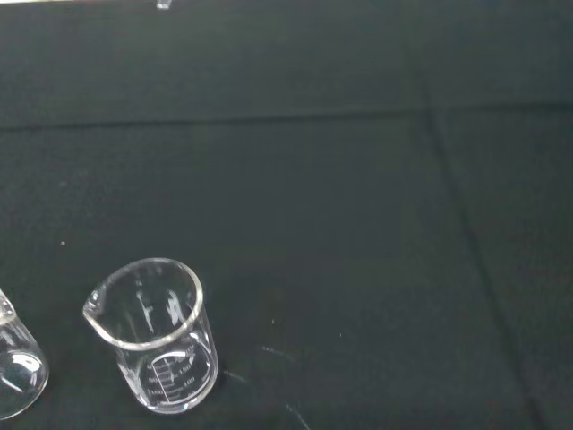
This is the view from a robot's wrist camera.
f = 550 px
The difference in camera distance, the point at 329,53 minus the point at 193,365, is 33.6 cm.
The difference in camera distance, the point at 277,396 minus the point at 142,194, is -14.9 cm.
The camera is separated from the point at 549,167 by 54.0 cm.
